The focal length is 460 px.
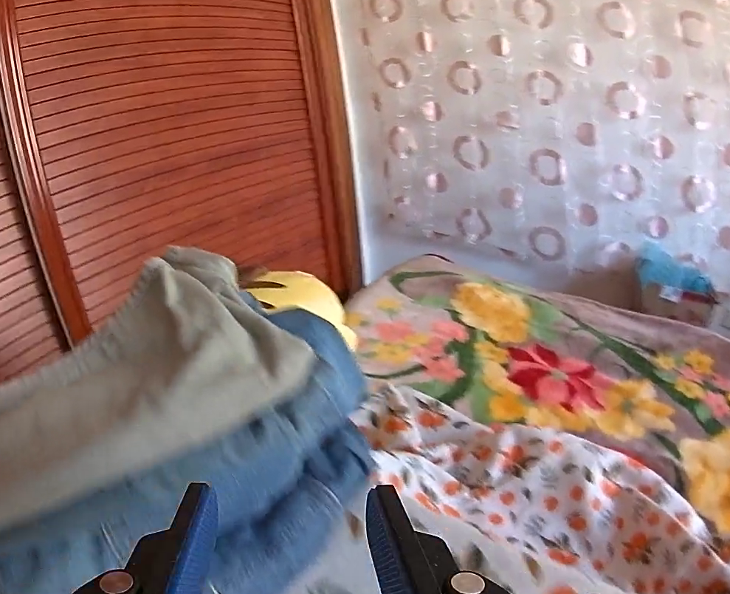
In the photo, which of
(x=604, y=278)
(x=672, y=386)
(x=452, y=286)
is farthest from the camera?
(x=604, y=278)

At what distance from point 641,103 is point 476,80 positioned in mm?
570

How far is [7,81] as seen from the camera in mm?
521

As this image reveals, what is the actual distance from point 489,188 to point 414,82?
446mm

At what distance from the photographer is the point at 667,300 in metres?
1.337

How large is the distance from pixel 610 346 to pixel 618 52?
104.5 centimetres

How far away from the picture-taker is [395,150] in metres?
1.628

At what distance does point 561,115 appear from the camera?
1381 millimetres

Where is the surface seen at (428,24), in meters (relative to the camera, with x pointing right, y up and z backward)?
(0.253, 0.952, -1.410)

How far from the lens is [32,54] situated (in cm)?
55.1

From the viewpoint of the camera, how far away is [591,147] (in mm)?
1381

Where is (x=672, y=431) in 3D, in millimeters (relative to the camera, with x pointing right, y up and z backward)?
(539, -194, -649)

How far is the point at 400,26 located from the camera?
144.6 cm

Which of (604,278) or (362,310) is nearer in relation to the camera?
(362,310)

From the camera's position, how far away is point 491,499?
1.828 feet

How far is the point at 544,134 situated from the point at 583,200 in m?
0.252

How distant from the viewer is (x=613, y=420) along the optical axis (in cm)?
68.4

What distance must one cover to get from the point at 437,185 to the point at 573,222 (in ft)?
1.619

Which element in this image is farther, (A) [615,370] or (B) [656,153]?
(B) [656,153]

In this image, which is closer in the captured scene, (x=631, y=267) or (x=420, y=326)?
(x=420, y=326)

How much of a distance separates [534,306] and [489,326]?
0.145m

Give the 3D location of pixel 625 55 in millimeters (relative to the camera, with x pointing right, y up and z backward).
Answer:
(887, 835, -1217)

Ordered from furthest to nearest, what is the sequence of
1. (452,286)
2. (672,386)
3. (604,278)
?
(604,278), (452,286), (672,386)
